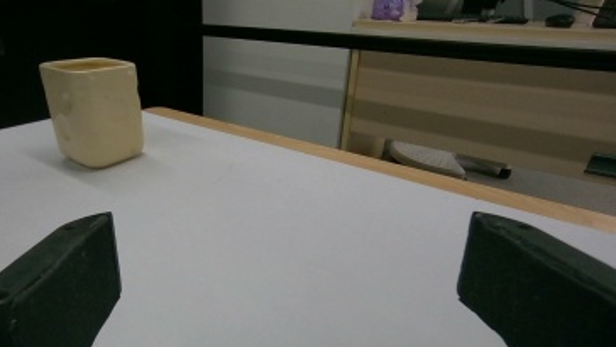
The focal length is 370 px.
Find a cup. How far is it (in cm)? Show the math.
Position in the image: (92, 110)
Opposite edges: (50, 118), (139, 106)
Span in pixels = √((139 - 50)² + (118 - 106)²) = 90 px
Physical span ≈ 10.1 cm
Distance = focal length × physical span / span in pixels = 370 × 10.1 / 90 = 41.5 cm
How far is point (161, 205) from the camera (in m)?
0.353
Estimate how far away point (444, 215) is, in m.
0.348
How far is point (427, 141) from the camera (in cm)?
140.0
